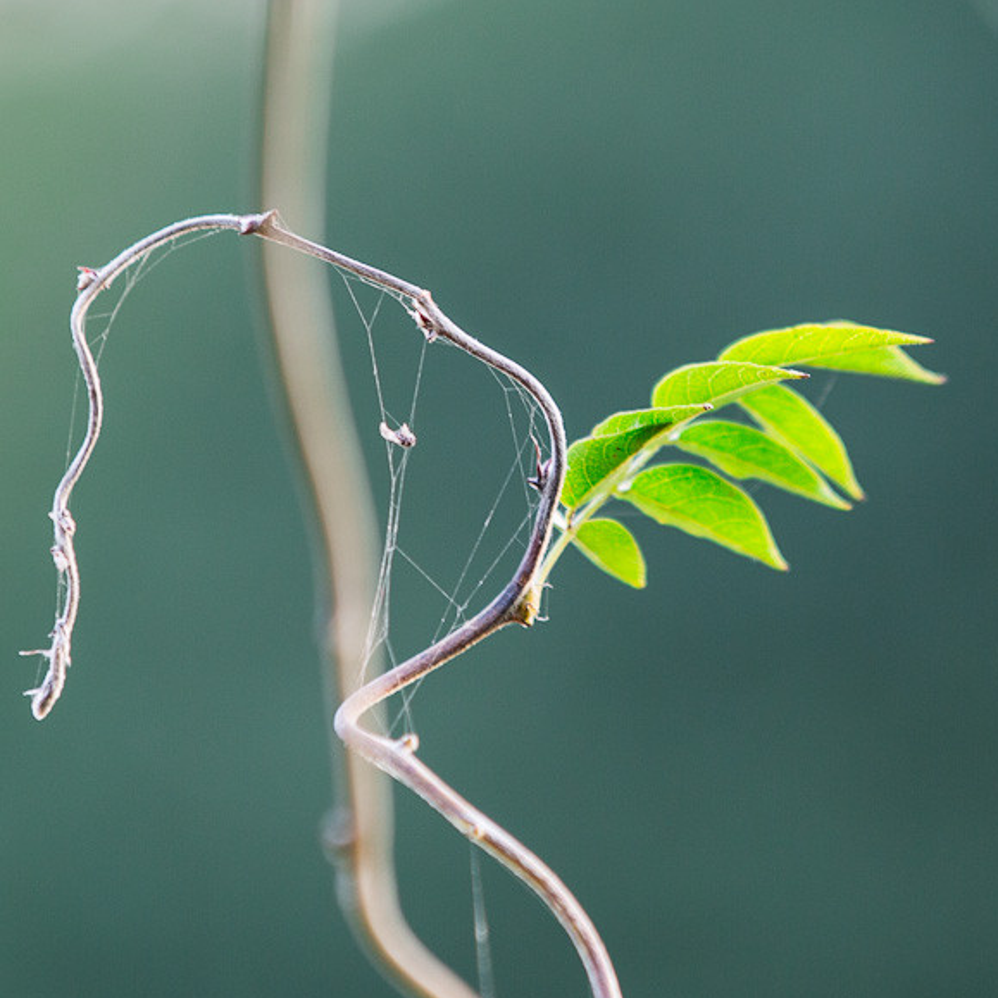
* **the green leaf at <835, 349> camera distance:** 0.17 m
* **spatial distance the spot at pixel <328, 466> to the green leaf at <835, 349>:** 0.06 m
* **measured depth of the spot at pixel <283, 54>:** 0.17 m
